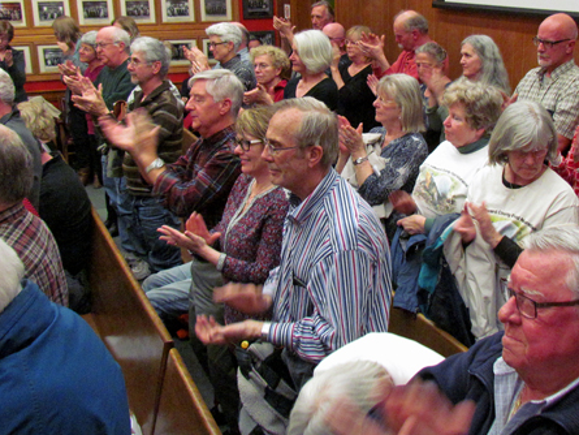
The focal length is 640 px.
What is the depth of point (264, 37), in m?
9.531
